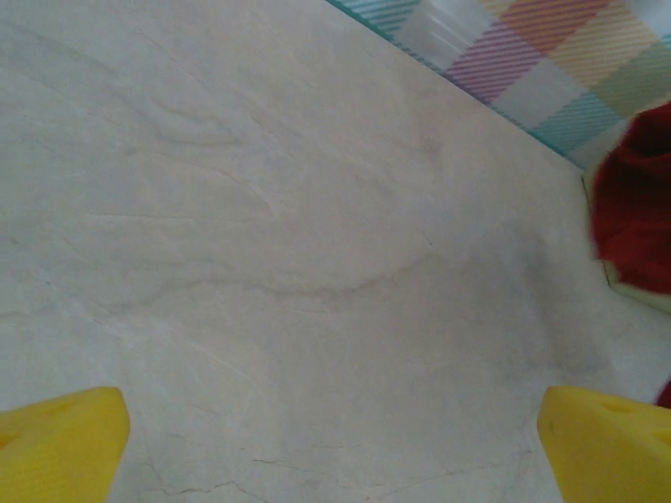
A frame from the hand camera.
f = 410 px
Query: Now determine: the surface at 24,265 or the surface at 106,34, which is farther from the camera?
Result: the surface at 106,34
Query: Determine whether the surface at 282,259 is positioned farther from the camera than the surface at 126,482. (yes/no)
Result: yes
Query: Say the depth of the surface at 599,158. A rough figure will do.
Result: about 65 centimetres
